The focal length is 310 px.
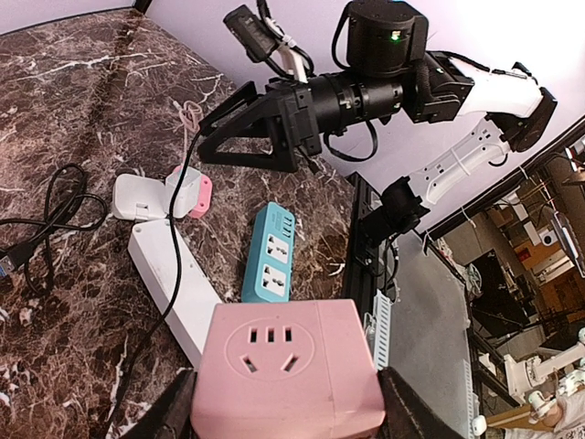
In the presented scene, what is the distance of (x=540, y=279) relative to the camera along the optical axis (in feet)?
11.68

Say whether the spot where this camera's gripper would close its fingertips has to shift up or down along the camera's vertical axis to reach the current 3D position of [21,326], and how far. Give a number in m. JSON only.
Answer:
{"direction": "down", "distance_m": 0.036}

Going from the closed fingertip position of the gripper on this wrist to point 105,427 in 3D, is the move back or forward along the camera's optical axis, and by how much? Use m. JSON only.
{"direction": "forward", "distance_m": 0.101}

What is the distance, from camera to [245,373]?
0.09 m

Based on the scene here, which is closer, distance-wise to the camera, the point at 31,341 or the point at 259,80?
the point at 31,341

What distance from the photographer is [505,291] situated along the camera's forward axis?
9.051ft

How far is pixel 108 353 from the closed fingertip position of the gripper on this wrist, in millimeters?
223

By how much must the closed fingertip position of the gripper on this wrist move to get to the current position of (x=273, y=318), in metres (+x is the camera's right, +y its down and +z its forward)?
(-0.007, -0.016, 0.024)

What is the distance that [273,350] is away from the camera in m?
0.10

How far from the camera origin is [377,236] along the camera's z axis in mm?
609

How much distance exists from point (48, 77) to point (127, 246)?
29.1 cm

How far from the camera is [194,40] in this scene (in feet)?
2.17

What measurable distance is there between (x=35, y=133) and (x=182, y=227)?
0.734ft

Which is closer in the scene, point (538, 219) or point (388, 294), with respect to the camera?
point (388, 294)

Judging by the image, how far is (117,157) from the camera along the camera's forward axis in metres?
0.35

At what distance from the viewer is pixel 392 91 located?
0.28m

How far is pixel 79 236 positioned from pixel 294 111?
9.47 inches

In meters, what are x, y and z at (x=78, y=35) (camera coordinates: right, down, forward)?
(-0.369, -0.331, 0.407)

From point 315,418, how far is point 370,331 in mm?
441

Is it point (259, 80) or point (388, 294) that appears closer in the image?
point (388, 294)

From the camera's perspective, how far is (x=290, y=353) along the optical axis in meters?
0.10

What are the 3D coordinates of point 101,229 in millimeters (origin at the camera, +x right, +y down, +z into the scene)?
(-193, 9, 293)

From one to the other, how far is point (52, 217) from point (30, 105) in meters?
0.18

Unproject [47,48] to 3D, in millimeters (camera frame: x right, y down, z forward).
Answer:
(-379, -274, 347)

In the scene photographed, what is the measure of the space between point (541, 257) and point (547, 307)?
2.828ft

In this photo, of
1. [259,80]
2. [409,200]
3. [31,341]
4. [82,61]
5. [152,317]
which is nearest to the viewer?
[31,341]

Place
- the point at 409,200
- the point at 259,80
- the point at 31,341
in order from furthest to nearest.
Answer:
the point at 259,80 > the point at 409,200 > the point at 31,341
